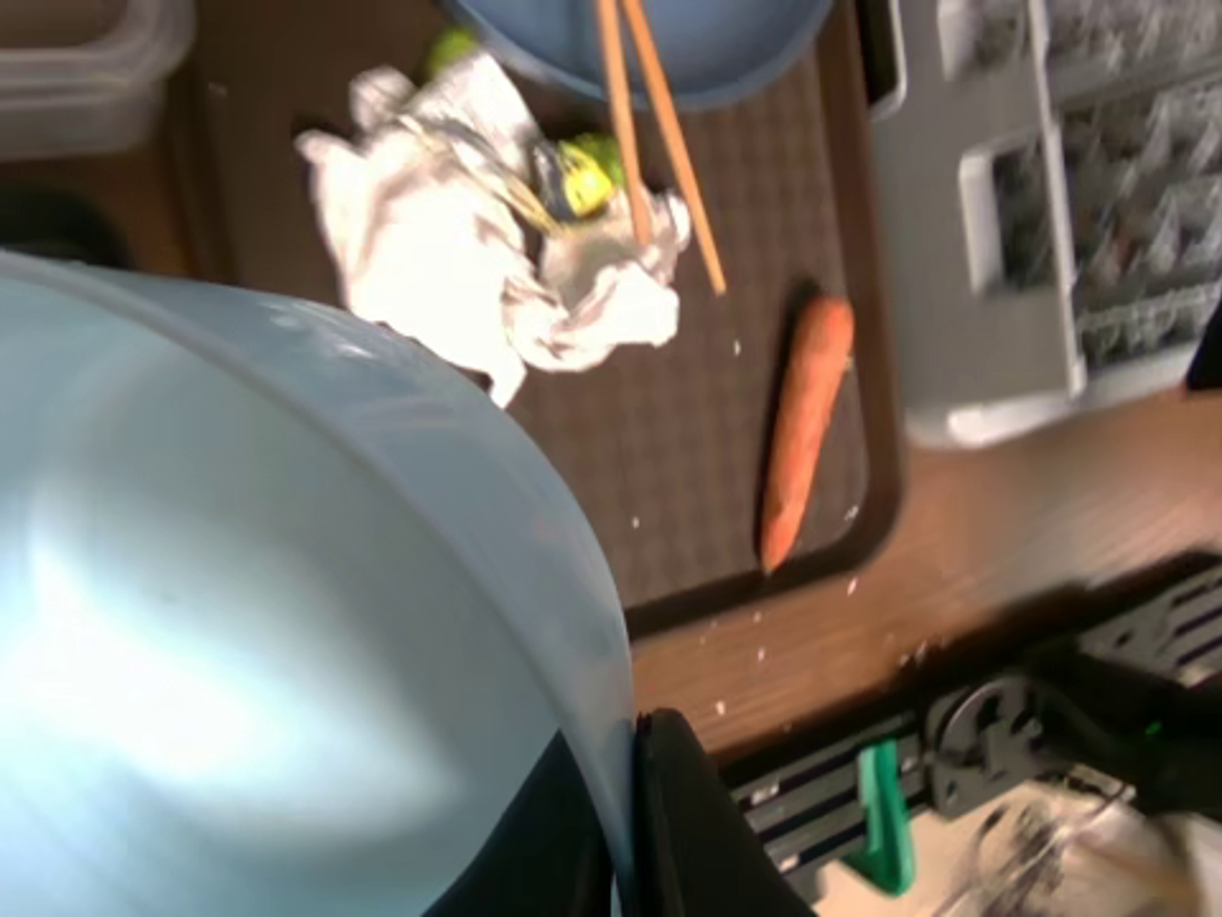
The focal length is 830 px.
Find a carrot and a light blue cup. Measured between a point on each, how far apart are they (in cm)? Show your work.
Carrot: pixel (823, 340), depth ~ 37.7 cm
Light blue cup: pixel (212, 610), depth ~ 13.7 cm
Difference across the image ~ 17.8 cm
Depth difference = 37.7 - 13.7 = 24.0 cm
Straight-line distance = sqrt(difference across the image**2 + depth difference**2) = sqrt(17.8**2 + 24.0**2) = 29.9 cm
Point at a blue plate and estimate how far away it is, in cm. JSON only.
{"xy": [731, 42], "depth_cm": 34.7}
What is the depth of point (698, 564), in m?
0.382
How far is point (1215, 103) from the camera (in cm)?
50.4
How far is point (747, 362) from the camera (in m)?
0.389
